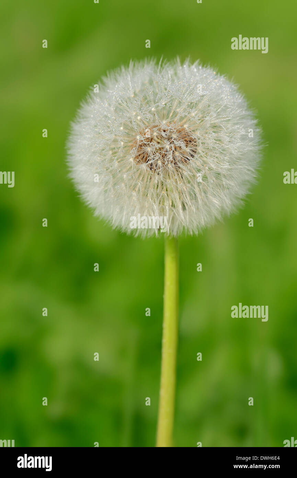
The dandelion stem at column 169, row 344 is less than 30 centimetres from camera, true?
Yes
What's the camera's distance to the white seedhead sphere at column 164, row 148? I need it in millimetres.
Approximately 159 millimetres.
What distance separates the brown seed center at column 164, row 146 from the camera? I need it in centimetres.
Somewhere near 15.9 centimetres.
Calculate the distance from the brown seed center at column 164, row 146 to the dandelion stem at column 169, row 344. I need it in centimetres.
Straight line: 4.5 centimetres.
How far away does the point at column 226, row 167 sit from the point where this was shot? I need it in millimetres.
Its depth is about 161 millimetres.
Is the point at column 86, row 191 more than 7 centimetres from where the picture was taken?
Yes
